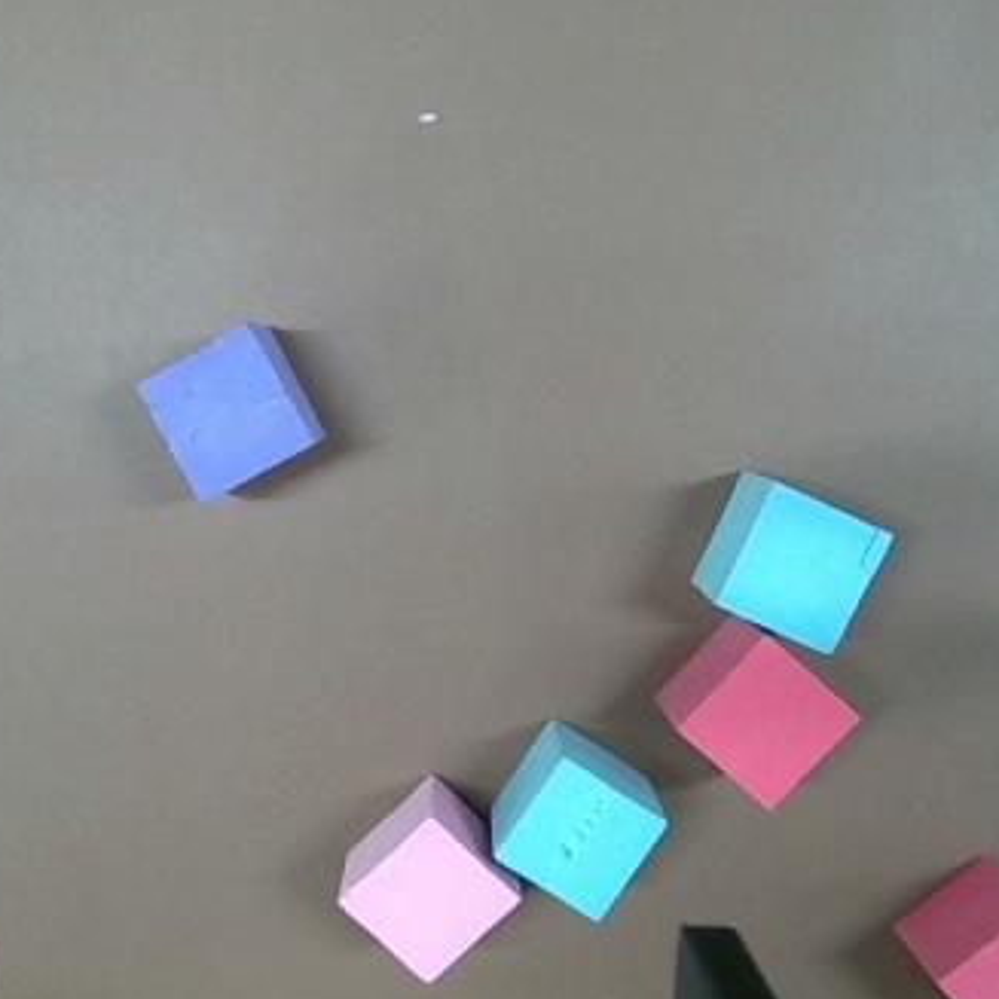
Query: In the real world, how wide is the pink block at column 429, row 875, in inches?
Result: roughly 2.9 inches
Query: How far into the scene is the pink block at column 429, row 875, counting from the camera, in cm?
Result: Close to 55.6 centimetres.
